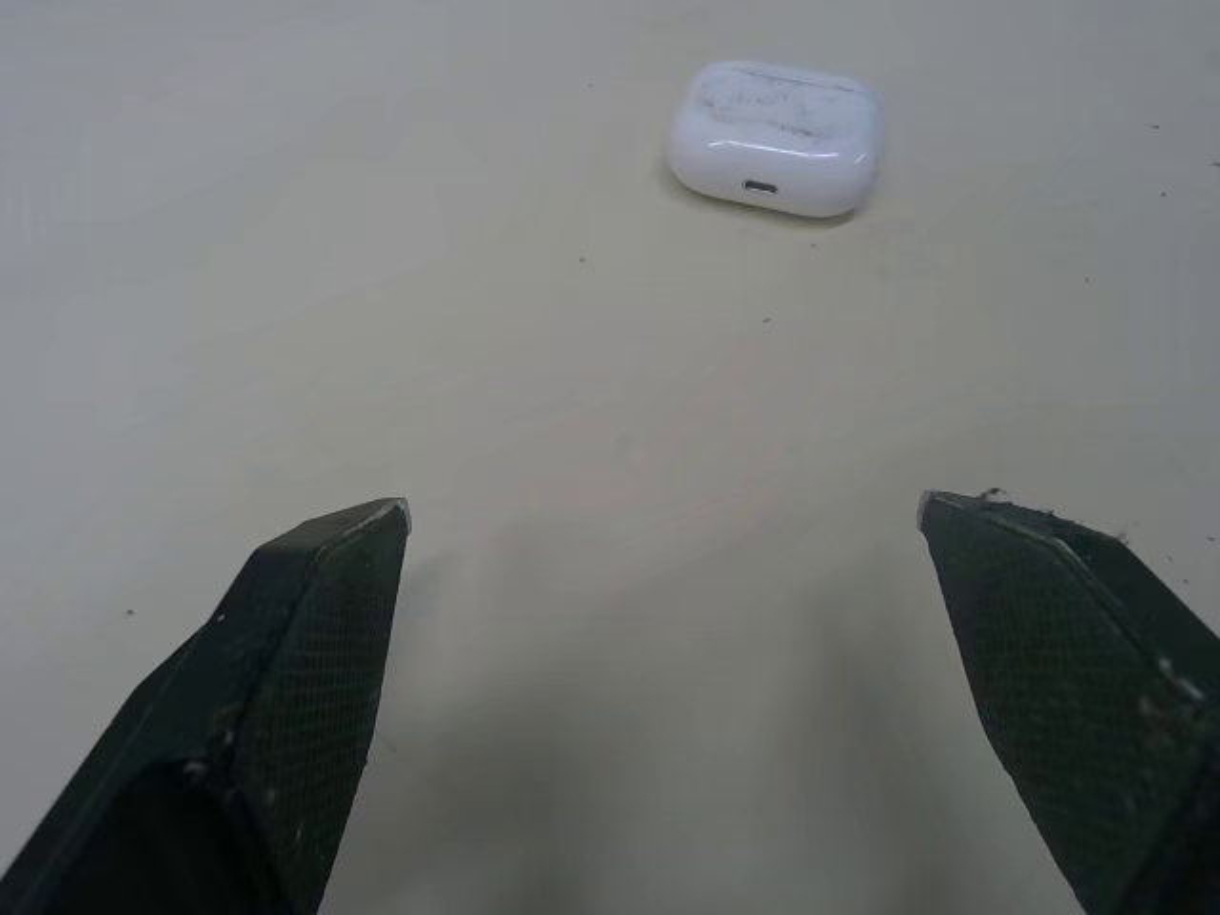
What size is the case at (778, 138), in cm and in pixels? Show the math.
Physical size ~ 4.6 cm
Endpoints: (673, 117), (877, 158)
Size in pixels = sqrt((877 - 673)**2 + (158 - 117)**2) = 208 px
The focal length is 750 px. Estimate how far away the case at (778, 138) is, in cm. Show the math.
Depth = focal length * physical size / size in pixels = 750 * 4.6 / 208 = 16.6 cm
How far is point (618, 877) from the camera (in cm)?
9.6
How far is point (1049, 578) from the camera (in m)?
0.073
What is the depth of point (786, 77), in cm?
17.2
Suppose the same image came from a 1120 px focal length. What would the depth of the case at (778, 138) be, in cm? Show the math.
Depth = focal length * physical size / size in pixels = 1120 * 4.6 / 208 = 24.8 cm
